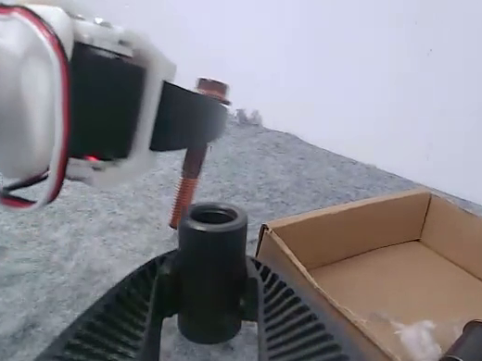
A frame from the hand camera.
Lengthwise, the black sleeve comes in at around 0.040 m.
The black sleeve has a width of 0.020 m.
The estimated depth of the black sleeve from the camera is 0.108 m.
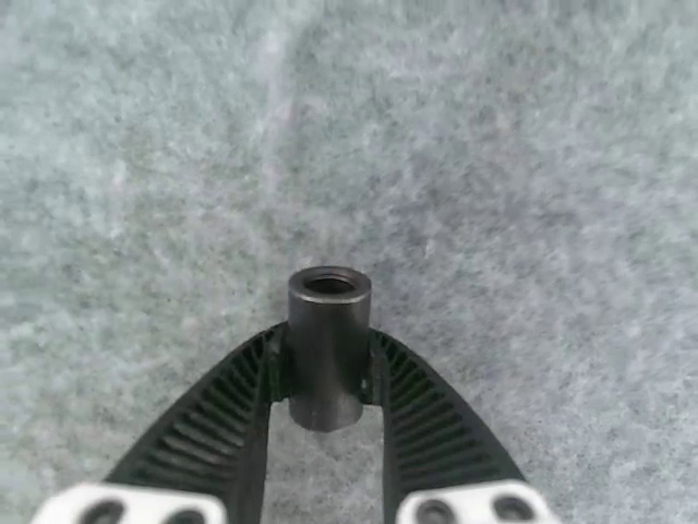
Lengthwise, the dark cylindrical sleeve comes in at around 0.040 m.
The dark cylindrical sleeve has a width of 0.018 m.
The estimated depth of the dark cylindrical sleeve from the camera is 0.108 m.
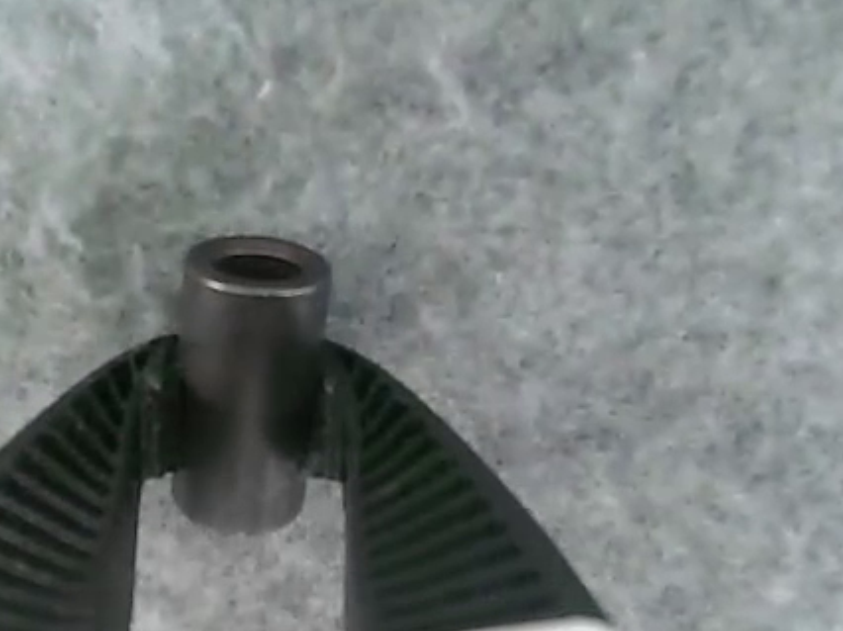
Lengthwise, the upright black sleeve comes in at around 0.039 m.
The upright black sleeve has a width of 0.017 m.
The estimated depth of the upright black sleeve from the camera is 0.106 m.
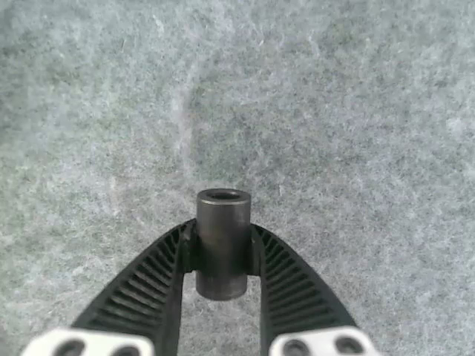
Lengthwise, the dark sleeve comes in at around 0.041 m.
The dark sleeve has a width of 0.019 m.
The estimated depth of the dark sleeve from the camera is 0.116 m.
